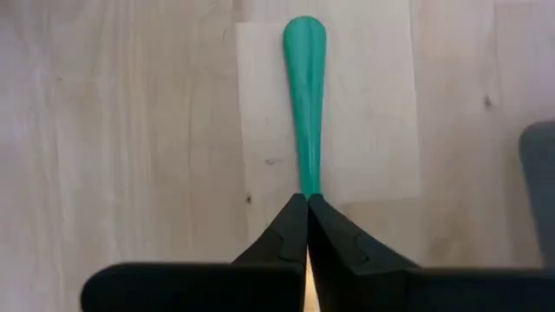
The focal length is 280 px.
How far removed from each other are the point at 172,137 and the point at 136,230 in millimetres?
52

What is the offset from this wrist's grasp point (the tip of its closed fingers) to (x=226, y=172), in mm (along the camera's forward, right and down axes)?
(40, -38, -10)

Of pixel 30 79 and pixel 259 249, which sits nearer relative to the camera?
pixel 259 249

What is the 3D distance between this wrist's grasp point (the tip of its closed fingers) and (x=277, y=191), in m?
0.042

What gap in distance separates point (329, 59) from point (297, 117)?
0.123 ft

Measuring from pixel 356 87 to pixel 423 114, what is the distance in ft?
0.132

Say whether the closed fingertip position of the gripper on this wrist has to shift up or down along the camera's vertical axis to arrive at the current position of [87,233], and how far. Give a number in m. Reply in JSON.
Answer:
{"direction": "down", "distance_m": 0.021}

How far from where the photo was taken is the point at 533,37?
0.157 m

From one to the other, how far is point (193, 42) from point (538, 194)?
0.644 ft

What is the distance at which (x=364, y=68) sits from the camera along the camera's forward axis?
0.152 metres

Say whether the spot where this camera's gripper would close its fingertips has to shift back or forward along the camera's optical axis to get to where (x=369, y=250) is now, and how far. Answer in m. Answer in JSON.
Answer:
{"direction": "back", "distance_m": 0.046}

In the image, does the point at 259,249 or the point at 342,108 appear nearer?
the point at 259,249

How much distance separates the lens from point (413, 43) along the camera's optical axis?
6.00 inches

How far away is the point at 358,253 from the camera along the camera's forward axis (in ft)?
0.205

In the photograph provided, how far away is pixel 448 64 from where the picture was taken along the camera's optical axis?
15.4 cm

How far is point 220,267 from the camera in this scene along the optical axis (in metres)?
0.035

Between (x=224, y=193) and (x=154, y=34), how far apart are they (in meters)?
0.093

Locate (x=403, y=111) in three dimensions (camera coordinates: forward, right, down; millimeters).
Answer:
(153, 68, -25)

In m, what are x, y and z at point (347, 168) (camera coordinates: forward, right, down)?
(0.152, 0.037, 0.006)

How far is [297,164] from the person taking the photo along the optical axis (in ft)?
0.491

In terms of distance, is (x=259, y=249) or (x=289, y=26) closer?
(x=259, y=249)

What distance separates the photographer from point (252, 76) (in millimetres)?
149

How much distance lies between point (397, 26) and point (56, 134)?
0.627 feet

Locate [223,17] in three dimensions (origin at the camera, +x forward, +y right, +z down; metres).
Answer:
(0.150, -0.030, -0.075)

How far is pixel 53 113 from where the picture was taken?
147mm
